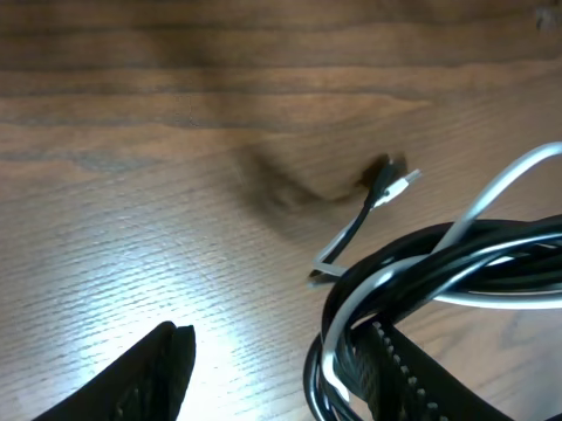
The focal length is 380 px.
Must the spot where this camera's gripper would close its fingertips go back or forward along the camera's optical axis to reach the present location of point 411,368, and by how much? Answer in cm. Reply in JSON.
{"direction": "back", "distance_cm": 2.4}

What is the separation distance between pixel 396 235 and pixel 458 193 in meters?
0.059

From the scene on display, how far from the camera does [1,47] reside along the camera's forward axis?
0.153 m

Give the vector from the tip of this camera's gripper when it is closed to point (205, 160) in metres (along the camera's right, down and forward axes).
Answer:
(-0.037, -0.060, 0.101)

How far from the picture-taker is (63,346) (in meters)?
0.186

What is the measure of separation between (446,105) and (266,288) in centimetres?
16.8

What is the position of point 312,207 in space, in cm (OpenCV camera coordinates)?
(1.8, -0.2, 22.7)

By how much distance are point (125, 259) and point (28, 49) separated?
0.102 meters

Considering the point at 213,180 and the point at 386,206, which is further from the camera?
the point at 386,206

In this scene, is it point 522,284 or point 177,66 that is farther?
point 177,66

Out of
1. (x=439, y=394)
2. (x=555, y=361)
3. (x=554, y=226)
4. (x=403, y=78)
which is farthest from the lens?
(x=555, y=361)

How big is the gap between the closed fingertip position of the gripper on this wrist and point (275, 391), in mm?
170

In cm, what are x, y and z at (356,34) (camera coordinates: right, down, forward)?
(4.3, -10.0, 21.6)

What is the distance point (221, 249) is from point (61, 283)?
0.261 ft

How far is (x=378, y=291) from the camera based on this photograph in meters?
0.100

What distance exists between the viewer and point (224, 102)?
194mm

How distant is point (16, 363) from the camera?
179mm

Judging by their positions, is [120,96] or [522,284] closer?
[522,284]

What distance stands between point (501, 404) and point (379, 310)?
1.128ft

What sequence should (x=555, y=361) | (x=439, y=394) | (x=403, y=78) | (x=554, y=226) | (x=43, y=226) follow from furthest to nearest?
(x=555, y=361), (x=403, y=78), (x=43, y=226), (x=554, y=226), (x=439, y=394)

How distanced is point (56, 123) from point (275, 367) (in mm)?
184

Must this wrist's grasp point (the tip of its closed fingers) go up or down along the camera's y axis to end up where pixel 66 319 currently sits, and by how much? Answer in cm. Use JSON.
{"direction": "down", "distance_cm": 2.0}

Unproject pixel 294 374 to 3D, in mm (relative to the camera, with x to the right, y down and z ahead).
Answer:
(9, 107, 247)

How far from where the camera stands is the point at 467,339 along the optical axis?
0.311 m

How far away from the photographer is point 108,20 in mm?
166

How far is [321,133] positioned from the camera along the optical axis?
22.0 cm

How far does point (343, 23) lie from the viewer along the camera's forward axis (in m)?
0.211
